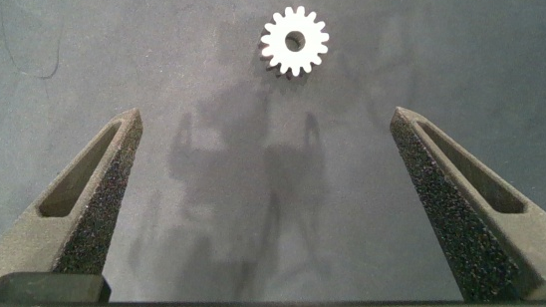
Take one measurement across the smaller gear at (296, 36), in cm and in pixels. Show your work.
True size ≈ 4.5 cm
Endpoints: (280, 65), (311, 12)
Apparent size = √((311 - 280)² + (65 - 12)²) = 61 px
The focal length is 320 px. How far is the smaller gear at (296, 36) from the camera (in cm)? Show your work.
Depth = focal length × true size / apparent size = 320 × 4.5 / 61 = 23.6 cm
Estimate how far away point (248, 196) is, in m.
0.28
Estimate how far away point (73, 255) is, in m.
0.07
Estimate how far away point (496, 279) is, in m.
0.07
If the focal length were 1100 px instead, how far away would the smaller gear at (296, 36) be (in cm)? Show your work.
Depth = focal length × true size / apparent size = 1100 × 4.5 / 61 = 81.1 cm
